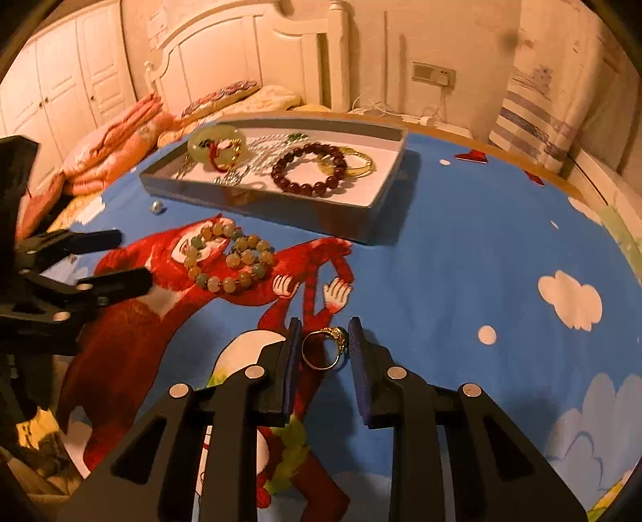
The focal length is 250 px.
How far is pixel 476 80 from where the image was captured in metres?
0.605

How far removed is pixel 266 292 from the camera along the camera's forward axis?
15.2cm

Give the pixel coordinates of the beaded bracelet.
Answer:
[229, 260]

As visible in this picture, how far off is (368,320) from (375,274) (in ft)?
0.109

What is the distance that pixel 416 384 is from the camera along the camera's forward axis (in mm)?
68

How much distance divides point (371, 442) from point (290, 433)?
0.038m

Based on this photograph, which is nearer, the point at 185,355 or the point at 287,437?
the point at 287,437

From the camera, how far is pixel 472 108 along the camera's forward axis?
70.1 centimetres

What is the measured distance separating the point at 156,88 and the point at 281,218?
6.657 feet

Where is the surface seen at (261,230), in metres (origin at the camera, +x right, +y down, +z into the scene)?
(-0.048, -0.027, 0.189)

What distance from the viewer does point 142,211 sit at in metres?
0.234

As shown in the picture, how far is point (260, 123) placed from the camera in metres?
0.310

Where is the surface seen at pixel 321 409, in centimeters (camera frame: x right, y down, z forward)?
(-0.1, 6.9, 10.5)

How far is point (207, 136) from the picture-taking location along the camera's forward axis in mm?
272

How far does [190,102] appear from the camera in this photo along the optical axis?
47.00 inches

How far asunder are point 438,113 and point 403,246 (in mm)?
964

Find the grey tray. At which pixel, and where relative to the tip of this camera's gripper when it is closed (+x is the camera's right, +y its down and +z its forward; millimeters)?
(261, 204), offset (-49, -84, 55)

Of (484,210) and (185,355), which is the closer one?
(185,355)

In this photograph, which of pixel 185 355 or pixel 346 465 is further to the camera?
pixel 185 355
